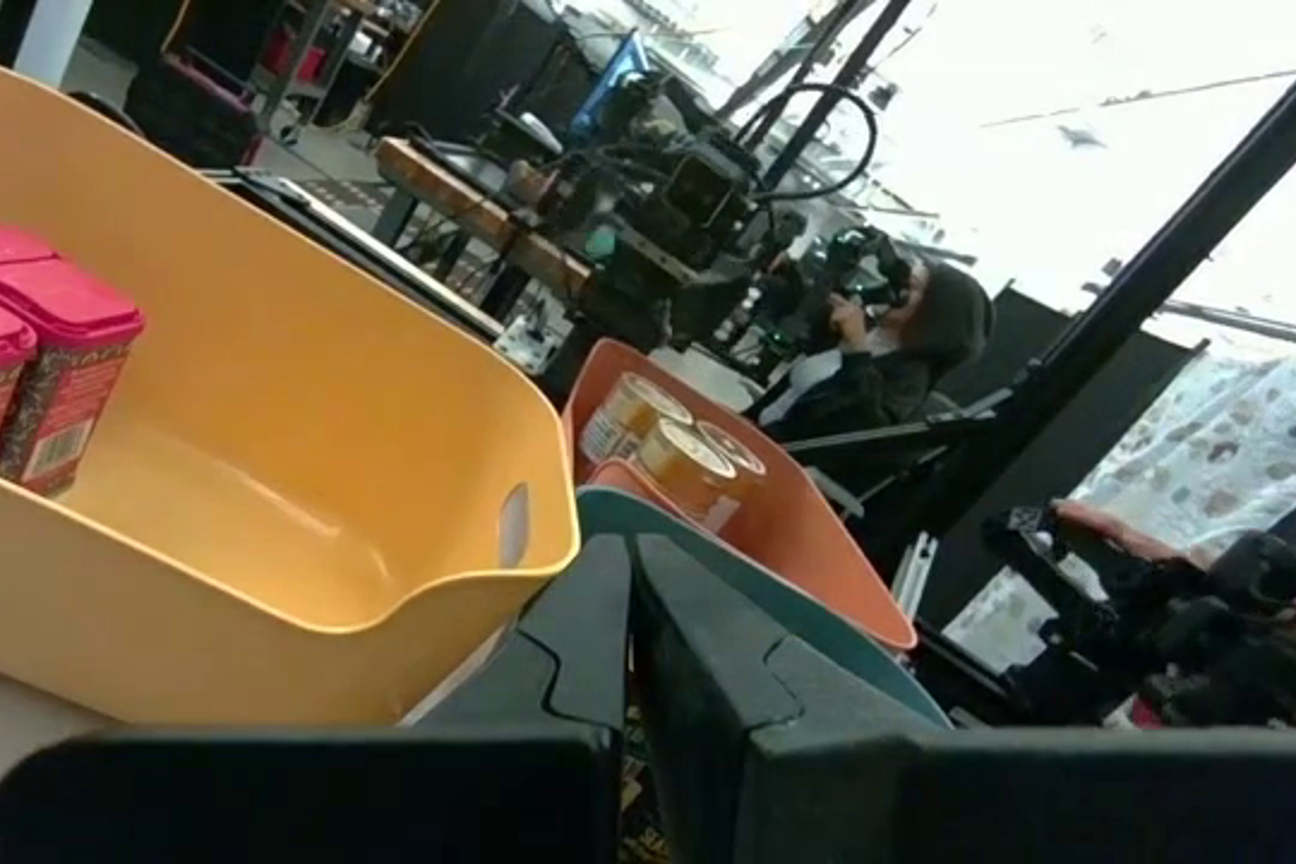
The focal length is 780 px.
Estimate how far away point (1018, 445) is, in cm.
73.0
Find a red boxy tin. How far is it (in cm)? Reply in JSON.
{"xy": [85, 320], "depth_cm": 26.7}
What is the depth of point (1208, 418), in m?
2.333
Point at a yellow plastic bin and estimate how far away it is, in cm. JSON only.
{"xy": [313, 519], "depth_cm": 38.6}
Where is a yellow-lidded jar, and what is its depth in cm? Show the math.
Location: (682, 464)
Edge pixels: (649, 437), (720, 498)
Apparent span = sqrt((720 - 649)**2 + (498 - 437)**2) = 94 px
Physical span ~ 5.8 cm
Depth = focal length * physical span / apparent span = 780 * 5.8 / 94 = 48.1 cm
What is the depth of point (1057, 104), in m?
3.432
